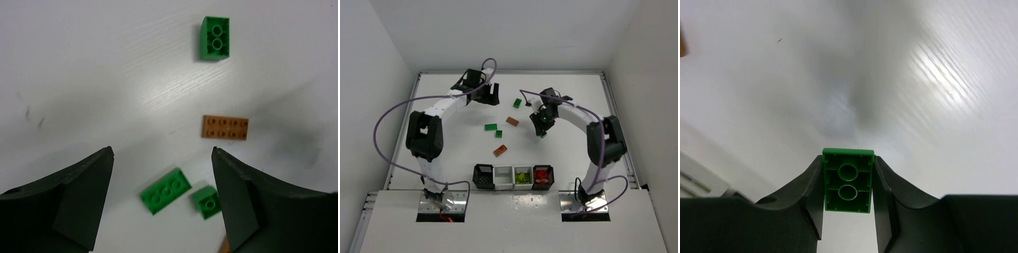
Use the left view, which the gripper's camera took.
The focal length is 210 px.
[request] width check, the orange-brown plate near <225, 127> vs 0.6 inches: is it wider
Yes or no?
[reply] yes
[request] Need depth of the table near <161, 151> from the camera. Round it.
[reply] 11 inches
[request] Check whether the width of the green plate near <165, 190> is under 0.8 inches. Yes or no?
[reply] no
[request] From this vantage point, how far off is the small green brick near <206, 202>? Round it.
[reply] 11 inches
